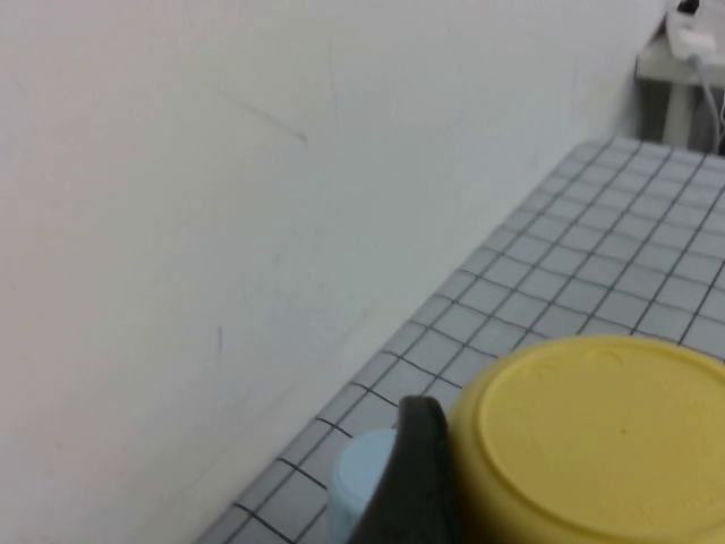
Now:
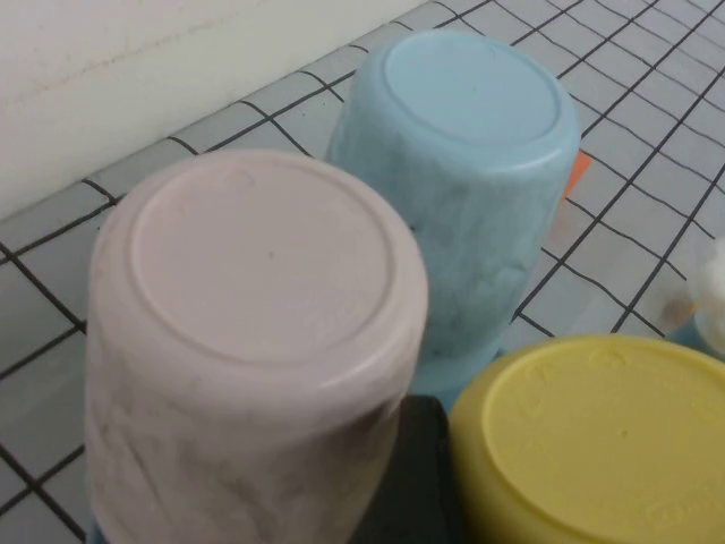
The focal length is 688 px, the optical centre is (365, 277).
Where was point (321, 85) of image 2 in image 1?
[365, 391]
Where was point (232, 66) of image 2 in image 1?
[304, 406]
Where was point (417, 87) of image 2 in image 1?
[354, 480]
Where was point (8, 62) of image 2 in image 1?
[180, 472]
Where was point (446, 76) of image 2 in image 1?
[370, 466]
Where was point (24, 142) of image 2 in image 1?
[196, 505]
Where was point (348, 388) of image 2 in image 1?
out of view
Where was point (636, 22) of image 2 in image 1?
[597, 247]
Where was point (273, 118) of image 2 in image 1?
[338, 428]
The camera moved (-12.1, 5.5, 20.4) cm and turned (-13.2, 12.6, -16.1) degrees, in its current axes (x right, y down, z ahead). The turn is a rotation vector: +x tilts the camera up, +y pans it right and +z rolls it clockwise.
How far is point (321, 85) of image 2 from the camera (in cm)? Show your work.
Match in image 1: (365, 391)
Lens distortion: small
With the camera's turn undone = (365, 391) rotated by (13.2, -12.6, 16.1) degrees = (203, 208)
Shift in y = 208 − 85 = 123 px
Pixels from centre = 208 − 277 = -69 px
Depth = (focal length × move down − pixels from centre × move ahead) / shift = (688 × 5.5 − (-69) × 20.4) / 123 = (3784 − (-1407.6)) / 123 = 5191.6 / 123 = 42.2 cm
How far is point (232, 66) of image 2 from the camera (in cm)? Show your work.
Match in image 1: (304, 406)
Lens distortion: small
With the camera's turn undone = (304, 406) rotated by (13.2, -12.6, 16.1) degrees = (136, 205)
Shift in y = 205 − 66 = 139 px
Pixels from centre = 205 − 277 = -72 px
Depth = (focal length × move down − pixels from centre × move ahead) / shift = (688 × 5.5 − (-72) × 20.4) / 139 = (3784 − (-1468.8)) / 139 = 5252.8 / 139 = 37.8 cm
